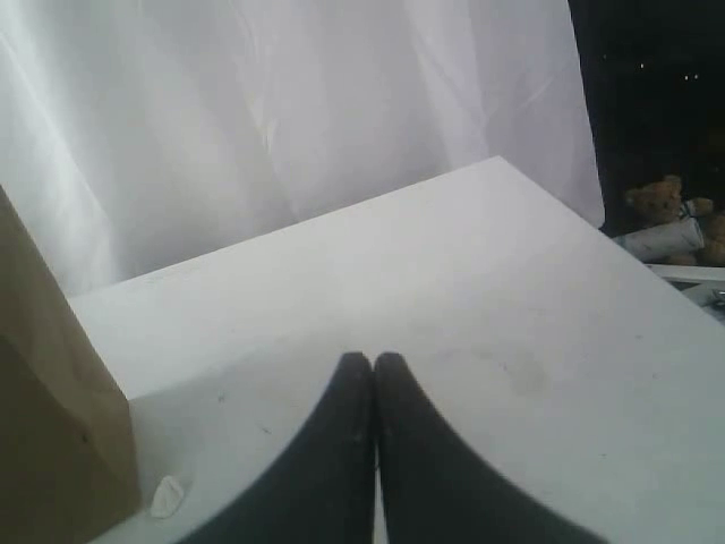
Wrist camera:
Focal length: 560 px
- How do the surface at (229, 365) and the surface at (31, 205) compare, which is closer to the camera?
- That's the surface at (229, 365).
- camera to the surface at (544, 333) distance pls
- Maybe 447 mm.
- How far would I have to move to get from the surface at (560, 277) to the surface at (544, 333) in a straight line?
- ~78 mm
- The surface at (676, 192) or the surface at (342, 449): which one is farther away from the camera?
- Probably the surface at (676, 192).
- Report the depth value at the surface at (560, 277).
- The depth is 503 mm.
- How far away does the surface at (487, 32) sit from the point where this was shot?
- About 747 mm.
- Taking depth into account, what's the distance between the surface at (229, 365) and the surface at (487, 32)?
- Straight line: 539 mm.
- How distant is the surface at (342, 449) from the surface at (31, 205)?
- approx 852 mm
